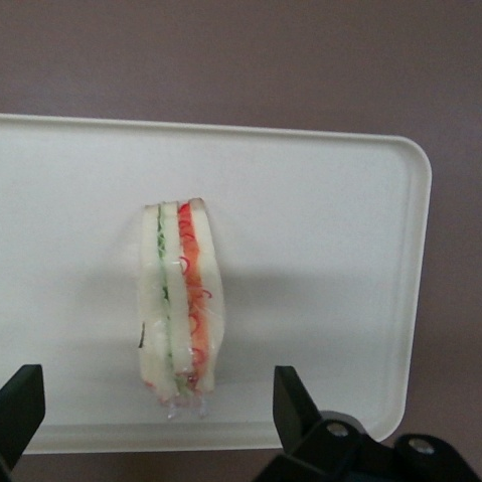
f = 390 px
To line the gripper up with the tray at (319, 213), it should move 117 millimetres to the right and 53 millimetres up.
The approach-axis offset between the TCP and the tray at (319, 213) is 163 millimetres.
